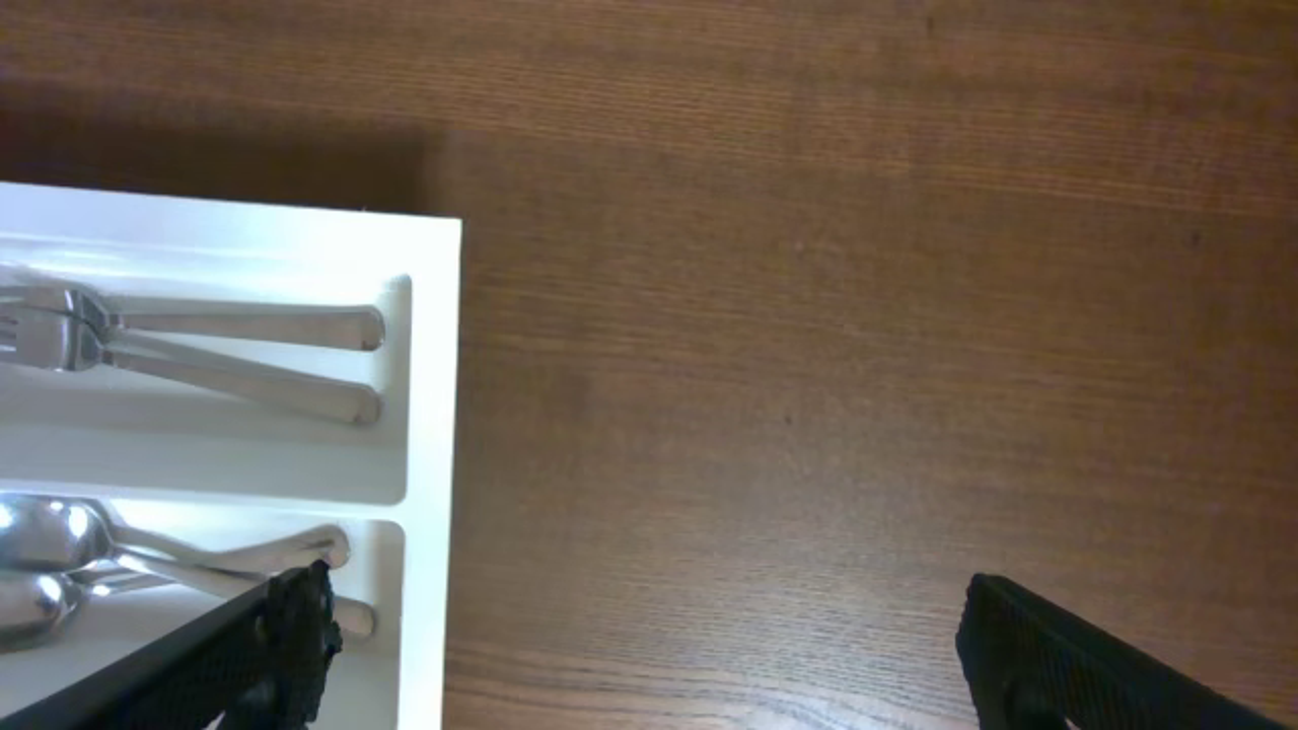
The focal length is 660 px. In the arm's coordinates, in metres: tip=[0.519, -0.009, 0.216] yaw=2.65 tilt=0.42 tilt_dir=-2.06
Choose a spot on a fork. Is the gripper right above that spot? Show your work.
Fork: pixel (51, 341)
Where the gripper would land: (645, 433)
Gap right in the picture ~ -0.273 m
Gap up in the picture ~ 0.042 m
Picture right, in the arm's axes = (cos(yaw), sin(yaw)) = (cos(2.65), sin(2.65)) = (-0.882, 0.472)
Picture up, in the arm's axes = (-sin(yaw), cos(yaw)) = (-0.472, -0.882)
Move = gap right * picture right + gap up * picture up = -0.273 * (-0.882, 0.472) + 0.042 * (-0.472, -0.882) = (0.221, -0.166) m
New position = tip + move = (0.519, -0.009) + (0.221, -0.166) = (0.740, -0.175) m
Distance to move = sqrt(0.221**2 + (-0.166)**2) = 0.276 m
Lined up (within 0.02 m)? 0.276 >= 0.02, so no
